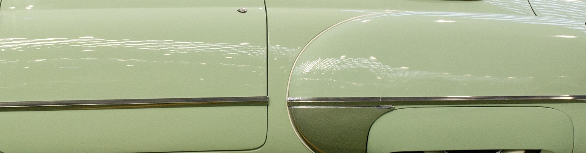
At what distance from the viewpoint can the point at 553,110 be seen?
2.94 m

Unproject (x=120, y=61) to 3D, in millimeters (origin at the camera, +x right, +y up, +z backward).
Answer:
(-668, 58, -2716)

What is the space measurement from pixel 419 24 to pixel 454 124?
1.34 ft

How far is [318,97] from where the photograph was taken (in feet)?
9.18

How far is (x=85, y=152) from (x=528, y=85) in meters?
1.74

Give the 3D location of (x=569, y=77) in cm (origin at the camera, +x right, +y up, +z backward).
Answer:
(106, 0, -294)

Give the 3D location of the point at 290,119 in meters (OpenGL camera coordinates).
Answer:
(-0.01, -0.17, -2.82)

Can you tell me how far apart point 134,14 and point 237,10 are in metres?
0.41

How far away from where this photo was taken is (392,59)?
285 cm

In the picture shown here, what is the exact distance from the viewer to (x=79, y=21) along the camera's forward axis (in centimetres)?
276

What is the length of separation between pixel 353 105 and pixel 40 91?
1.21 meters

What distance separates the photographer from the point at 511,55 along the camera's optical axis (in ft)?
9.58

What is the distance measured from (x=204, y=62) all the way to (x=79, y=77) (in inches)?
19.3

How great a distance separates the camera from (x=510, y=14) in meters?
3.06

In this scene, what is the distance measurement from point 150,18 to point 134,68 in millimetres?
223

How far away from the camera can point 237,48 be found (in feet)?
9.15

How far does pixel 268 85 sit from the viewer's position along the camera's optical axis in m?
2.79

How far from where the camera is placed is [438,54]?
2875mm
